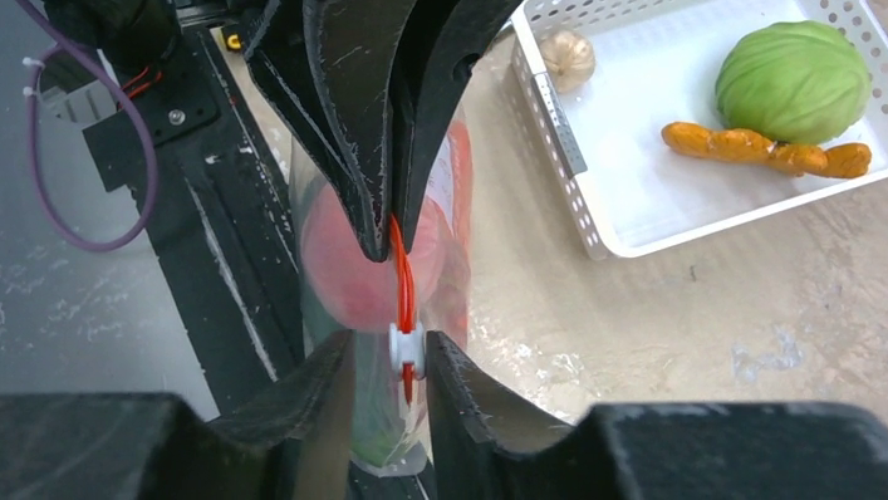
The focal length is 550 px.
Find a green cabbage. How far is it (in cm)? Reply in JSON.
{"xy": [795, 82], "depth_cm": 38.4}
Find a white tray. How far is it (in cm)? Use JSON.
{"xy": [666, 10], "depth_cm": 48.5}
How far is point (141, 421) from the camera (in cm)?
3.3
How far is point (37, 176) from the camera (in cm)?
47.3
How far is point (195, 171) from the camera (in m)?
0.471
